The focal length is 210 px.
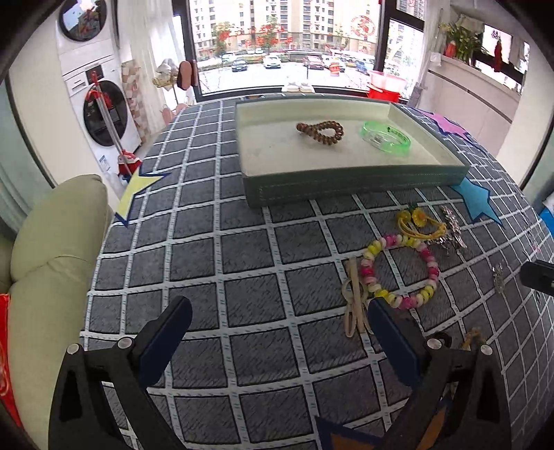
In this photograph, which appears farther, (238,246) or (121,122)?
(121,122)

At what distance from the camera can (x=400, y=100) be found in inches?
62.84

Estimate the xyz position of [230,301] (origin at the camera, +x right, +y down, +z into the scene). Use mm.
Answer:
(-33, 43, 135)

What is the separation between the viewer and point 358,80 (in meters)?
1.578

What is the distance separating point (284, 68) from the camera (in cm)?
150.4

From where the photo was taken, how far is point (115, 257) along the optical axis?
15.6cm

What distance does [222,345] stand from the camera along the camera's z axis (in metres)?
0.117

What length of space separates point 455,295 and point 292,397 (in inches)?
5.82

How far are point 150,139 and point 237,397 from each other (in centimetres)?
197.5

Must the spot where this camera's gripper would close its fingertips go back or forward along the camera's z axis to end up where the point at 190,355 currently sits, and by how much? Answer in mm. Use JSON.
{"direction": "back", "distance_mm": 19}

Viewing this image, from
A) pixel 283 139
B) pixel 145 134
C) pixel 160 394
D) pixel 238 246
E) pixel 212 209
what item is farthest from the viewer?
pixel 145 134

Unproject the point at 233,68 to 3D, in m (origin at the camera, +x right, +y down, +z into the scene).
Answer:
(-0.411, -1.522, 1.452)

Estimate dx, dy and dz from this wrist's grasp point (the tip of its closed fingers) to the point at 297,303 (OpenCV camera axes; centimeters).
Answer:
(1.2, 0.9, 0.3)

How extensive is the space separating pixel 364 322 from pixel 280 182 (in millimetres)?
120

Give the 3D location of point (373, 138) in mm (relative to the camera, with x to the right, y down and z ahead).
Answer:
(125, -130, 244)

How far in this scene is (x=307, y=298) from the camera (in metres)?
0.136

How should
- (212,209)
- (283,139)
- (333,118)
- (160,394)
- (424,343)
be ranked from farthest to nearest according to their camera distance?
(333,118)
(283,139)
(212,209)
(160,394)
(424,343)

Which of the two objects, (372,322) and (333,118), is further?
(333,118)

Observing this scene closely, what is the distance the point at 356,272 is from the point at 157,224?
17.6 centimetres

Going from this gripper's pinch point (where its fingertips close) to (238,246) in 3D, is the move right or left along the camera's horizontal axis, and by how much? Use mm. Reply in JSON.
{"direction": "left", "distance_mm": 31}

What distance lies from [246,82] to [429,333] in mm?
2137

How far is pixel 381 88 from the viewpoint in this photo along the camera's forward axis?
1363mm

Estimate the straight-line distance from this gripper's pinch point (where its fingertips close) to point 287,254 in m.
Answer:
0.034

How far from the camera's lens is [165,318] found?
79mm

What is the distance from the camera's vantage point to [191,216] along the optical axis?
181mm

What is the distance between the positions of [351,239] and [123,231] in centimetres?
21.6

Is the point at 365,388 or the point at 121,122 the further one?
the point at 121,122
